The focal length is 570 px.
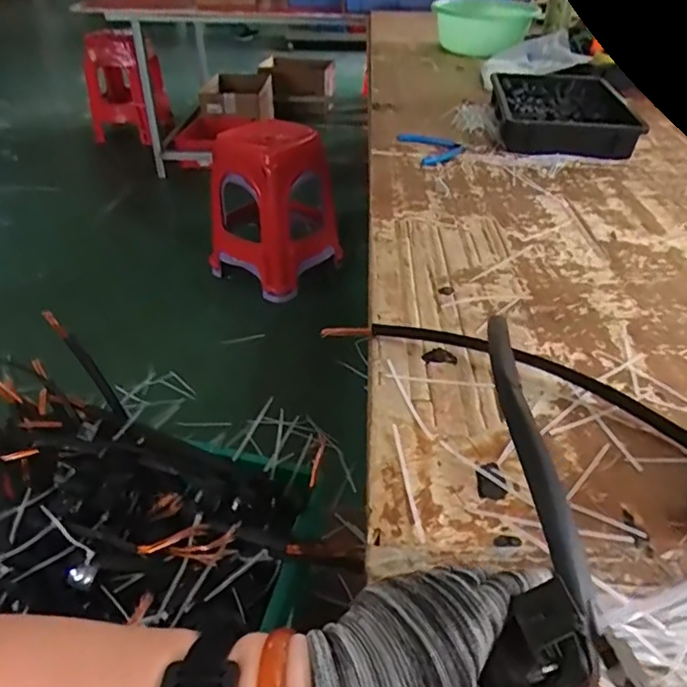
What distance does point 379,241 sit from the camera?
766 millimetres

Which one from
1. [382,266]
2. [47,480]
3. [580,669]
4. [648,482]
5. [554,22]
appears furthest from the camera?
[554,22]

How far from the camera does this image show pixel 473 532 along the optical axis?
41.2 cm

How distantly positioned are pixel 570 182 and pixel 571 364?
1.599 feet

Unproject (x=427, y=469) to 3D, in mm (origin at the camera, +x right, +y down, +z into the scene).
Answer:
(67, 100, 457)

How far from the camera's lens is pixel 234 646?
27.8cm

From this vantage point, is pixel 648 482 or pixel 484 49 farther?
pixel 484 49

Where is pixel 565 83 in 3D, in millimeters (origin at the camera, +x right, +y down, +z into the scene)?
(496, -580, 1277)

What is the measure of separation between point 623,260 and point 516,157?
37.4 centimetres

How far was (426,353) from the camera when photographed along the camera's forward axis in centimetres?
57.9

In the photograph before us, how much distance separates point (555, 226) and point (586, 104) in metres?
0.561

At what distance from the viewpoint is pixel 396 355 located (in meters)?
0.575

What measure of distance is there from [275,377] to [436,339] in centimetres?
132.1

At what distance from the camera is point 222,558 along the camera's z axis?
2.466 feet

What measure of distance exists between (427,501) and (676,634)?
0.174 m

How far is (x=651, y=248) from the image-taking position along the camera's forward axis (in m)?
0.767

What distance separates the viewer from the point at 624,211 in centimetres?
86.0

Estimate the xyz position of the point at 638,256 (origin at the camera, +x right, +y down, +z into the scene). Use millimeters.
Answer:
(385, -114, 747)

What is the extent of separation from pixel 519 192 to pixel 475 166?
0.117 m

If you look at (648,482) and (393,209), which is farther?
(393,209)

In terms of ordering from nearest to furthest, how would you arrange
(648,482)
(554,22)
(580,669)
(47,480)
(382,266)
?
(580,669)
(648,482)
(382,266)
(47,480)
(554,22)

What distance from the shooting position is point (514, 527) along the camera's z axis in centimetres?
41.6

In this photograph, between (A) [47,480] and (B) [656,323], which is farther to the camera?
(A) [47,480]
